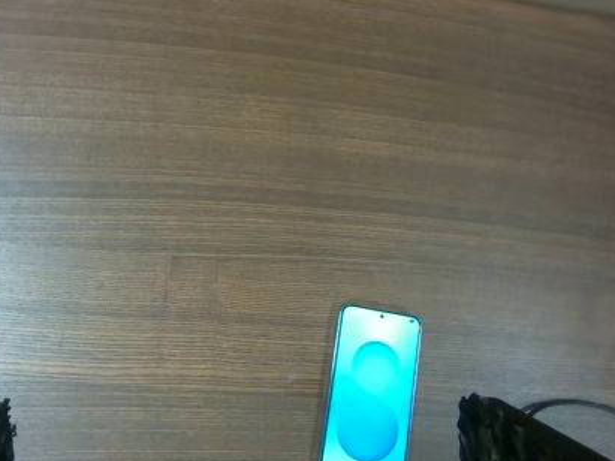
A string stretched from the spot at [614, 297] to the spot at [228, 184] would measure 37.2 centimetres.
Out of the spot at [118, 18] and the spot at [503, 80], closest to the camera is the spot at [118, 18].
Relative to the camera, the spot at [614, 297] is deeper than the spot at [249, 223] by 7.7 centimetres.
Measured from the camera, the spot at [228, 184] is 40.8 centimetres away.
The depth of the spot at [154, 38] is 41.8 centimetres.
